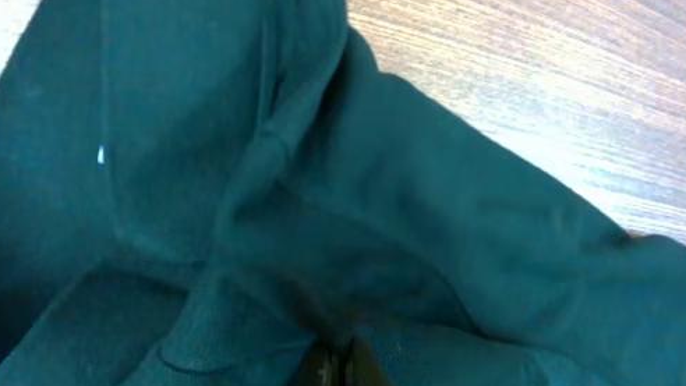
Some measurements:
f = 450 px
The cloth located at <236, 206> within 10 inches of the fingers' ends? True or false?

true

